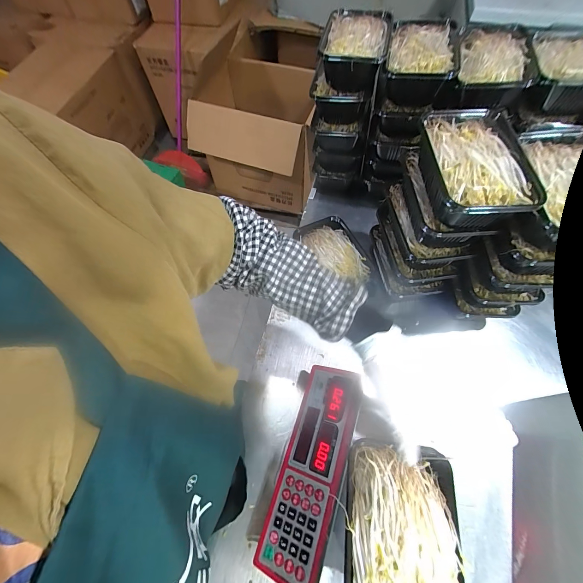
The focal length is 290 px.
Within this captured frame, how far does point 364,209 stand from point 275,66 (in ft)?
3.354

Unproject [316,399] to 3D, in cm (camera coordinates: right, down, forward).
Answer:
(4.3, 18.7, 50.2)

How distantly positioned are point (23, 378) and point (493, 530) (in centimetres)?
53.0

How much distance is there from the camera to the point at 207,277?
30.6cm

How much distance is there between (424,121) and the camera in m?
0.409

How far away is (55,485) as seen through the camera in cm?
12.8

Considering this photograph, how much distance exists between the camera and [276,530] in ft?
1.383

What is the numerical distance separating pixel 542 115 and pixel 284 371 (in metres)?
0.658

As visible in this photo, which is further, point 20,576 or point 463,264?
point 463,264

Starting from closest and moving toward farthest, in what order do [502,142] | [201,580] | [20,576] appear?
1. [20,576]
2. [201,580]
3. [502,142]

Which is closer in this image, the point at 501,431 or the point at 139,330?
the point at 139,330

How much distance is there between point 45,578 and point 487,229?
1.684 ft

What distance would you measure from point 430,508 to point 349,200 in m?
0.676

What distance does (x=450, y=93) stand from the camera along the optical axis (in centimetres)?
47.6

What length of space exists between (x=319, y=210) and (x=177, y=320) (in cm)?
64.1

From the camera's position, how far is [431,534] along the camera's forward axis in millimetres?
301

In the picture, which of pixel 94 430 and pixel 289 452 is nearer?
pixel 94 430

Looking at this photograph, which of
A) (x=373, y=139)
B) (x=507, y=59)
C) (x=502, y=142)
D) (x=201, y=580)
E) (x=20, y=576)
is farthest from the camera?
(x=373, y=139)

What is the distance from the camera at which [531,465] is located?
1.375ft

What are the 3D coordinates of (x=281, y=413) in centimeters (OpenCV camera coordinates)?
(-1.9, 22.8, 53.9)

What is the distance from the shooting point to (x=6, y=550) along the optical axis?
0.126 metres

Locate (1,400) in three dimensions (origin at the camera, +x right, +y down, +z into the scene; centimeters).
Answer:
(-10.8, 4.0, 10.7)

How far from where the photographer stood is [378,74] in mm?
496
